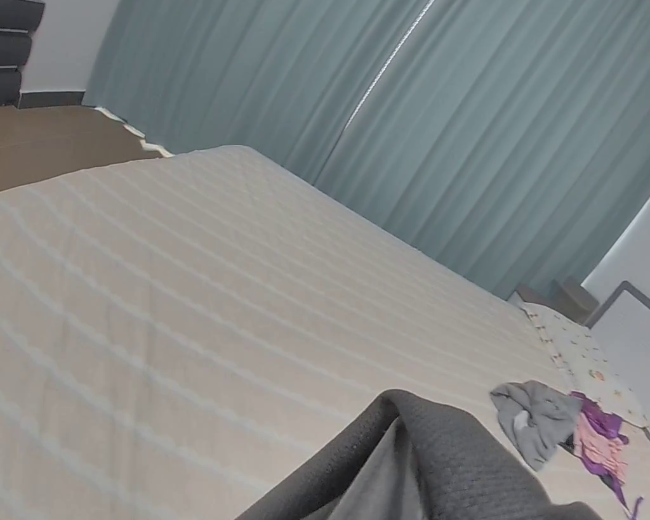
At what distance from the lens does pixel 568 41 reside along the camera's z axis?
1.136m

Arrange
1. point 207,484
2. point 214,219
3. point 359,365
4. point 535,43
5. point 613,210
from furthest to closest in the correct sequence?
point 613,210, point 535,43, point 214,219, point 359,365, point 207,484

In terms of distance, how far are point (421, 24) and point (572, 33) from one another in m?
0.793

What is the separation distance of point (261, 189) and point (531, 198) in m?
1.356

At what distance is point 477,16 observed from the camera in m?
1.220

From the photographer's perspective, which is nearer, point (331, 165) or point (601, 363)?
point (601, 363)

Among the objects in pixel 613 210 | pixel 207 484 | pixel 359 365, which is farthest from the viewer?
pixel 613 210

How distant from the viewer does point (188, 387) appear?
1.438 feet

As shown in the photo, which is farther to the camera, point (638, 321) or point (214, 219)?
point (638, 321)

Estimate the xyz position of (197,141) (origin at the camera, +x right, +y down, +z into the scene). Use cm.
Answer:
(-72.7, -63.2, 178.7)

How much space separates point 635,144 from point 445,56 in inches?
47.68

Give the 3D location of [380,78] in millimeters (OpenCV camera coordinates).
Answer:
(225, -874, 1455)

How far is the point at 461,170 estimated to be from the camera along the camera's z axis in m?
1.534

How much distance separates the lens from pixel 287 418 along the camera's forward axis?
1.526 ft

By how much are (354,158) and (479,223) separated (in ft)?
2.460

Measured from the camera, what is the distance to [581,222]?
147.6cm

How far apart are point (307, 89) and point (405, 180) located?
2.210 feet

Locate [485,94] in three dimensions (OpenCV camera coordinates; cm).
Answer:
(73.7, -82.5, 136.1)

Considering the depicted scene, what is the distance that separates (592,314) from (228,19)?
2.522 m

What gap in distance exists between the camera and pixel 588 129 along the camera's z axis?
4.192ft

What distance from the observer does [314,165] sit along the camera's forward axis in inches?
66.44

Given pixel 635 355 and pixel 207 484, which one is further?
pixel 635 355

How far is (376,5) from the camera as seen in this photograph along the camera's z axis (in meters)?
1.319
